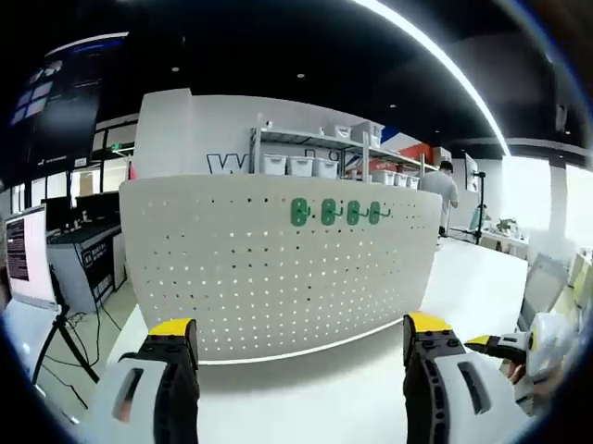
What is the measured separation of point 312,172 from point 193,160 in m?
1.606

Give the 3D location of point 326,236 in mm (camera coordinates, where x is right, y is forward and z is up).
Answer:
(49, 332, -14)

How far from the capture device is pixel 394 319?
0.462 meters

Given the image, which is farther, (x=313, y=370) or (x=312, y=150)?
(x=312, y=150)

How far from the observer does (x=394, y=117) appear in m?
2.835

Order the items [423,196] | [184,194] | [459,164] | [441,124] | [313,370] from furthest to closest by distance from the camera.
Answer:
[459,164], [441,124], [423,196], [313,370], [184,194]

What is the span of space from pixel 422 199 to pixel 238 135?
2615 millimetres

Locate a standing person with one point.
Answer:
[447, 190]

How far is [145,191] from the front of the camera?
0.224 meters

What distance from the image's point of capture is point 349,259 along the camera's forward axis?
1.175 ft

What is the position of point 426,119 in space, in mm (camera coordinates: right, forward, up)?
(2416, 2673, 2033)

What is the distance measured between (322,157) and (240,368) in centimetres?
306.8

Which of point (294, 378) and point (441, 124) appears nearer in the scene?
point (294, 378)

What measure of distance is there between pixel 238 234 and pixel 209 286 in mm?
100

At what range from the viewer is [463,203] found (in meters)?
3.423

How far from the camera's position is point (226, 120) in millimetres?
2312

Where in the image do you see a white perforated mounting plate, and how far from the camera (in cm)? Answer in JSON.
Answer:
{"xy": [279, 268], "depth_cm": 31.6}

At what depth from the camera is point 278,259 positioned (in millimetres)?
312

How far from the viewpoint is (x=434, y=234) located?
444 mm
